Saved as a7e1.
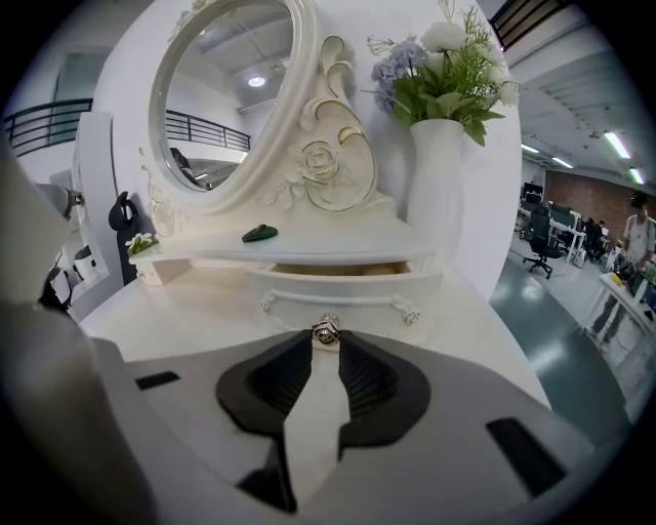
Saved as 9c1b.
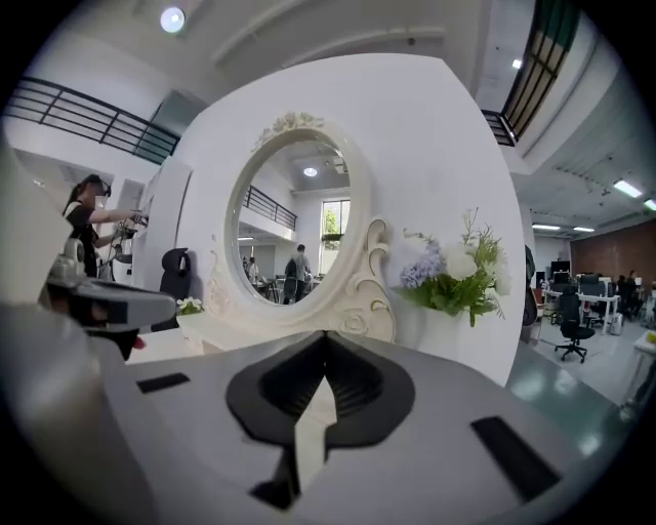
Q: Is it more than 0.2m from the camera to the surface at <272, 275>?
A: yes
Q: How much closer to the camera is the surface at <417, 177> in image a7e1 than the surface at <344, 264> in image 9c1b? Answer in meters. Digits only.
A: 0.140
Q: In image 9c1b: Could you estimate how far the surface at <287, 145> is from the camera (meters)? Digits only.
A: 0.495
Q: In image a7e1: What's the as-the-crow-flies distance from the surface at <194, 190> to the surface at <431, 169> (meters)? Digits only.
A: 0.502
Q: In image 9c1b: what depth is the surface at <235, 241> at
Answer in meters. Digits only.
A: 0.528
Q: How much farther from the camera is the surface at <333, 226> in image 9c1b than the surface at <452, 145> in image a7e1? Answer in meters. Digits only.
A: 0.248
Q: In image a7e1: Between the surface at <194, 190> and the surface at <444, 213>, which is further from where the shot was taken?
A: surface at <194, 190>
